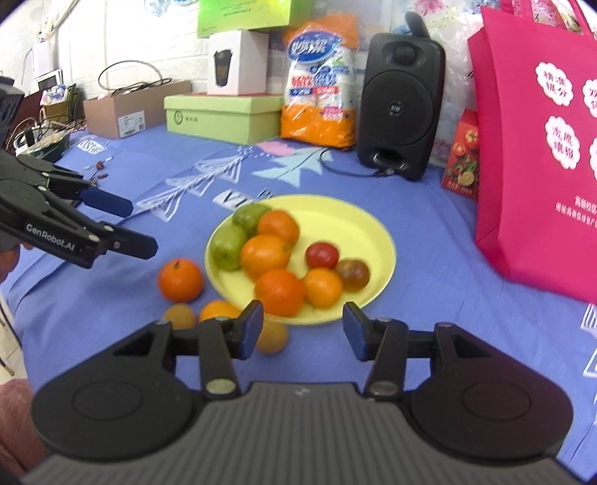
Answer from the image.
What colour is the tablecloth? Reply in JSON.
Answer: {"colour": "blue"}
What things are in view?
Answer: There is a plate of fruit, some loose fruit, a speaker, boxes, a plastic package, a large bag and robot grippers on or around a cloth-covered table.
Depth of pixel x=444, y=213 from the viewer (centimetres)?
Answer: Around 33.4 centimeters.
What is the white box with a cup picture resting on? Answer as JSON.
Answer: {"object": "white box", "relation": "on", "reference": "green box"}
